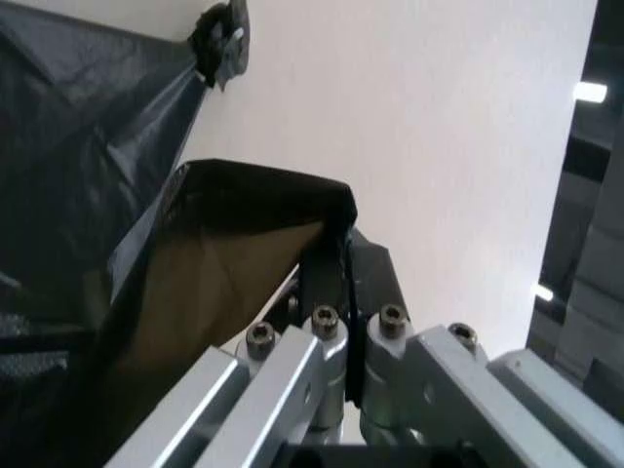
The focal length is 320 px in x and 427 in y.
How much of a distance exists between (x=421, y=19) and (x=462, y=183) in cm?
38.7

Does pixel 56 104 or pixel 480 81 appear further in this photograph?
pixel 480 81

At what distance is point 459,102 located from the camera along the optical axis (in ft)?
2.473

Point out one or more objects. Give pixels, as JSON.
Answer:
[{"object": "thin film", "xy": [244, 245]}]

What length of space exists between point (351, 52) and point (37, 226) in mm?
451

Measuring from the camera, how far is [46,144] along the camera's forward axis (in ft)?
0.910

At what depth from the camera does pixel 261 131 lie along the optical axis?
462 millimetres

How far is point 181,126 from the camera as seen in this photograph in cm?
35.8

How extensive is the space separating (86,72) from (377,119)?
0.466 metres

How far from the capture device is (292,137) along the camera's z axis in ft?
1.639

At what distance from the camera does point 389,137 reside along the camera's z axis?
64.3 cm

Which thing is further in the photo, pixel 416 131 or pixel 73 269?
pixel 416 131

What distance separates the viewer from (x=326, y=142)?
545 millimetres

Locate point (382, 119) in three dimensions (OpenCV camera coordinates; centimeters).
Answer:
(13.9, -17.0, 61.2)

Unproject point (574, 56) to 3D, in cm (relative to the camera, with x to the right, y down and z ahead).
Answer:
(96.0, -49.4, 114.2)

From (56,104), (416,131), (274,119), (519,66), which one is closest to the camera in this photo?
(56,104)

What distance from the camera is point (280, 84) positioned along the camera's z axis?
1.501 feet

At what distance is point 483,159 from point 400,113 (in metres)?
0.331
